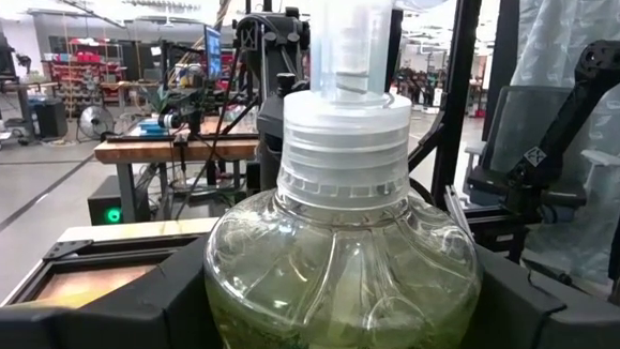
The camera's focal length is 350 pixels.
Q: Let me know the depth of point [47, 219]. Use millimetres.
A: Around 2694 mm.
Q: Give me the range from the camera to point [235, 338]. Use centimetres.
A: Around 7.2 cm.
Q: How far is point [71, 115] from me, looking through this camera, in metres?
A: Around 4.911 m.
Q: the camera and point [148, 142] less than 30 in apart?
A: Nope.
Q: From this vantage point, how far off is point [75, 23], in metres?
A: Around 4.874 m.
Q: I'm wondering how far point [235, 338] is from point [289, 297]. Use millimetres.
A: Around 17 mm.
